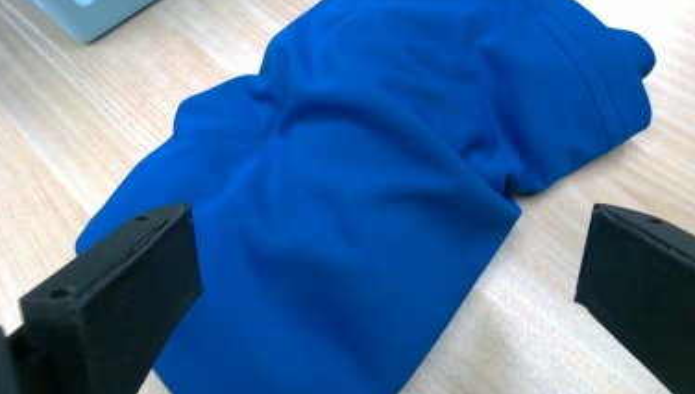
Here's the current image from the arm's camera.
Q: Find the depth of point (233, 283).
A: roughly 12.2 cm
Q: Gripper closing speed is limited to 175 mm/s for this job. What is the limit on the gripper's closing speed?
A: 175 mm/s
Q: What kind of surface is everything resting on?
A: It is a light surface with a wood-grain look.
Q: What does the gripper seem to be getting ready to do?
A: Grasp the dark blue cloth
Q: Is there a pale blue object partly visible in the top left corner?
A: Yes, part of one.
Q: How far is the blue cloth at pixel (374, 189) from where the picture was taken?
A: roughly 12.0 cm
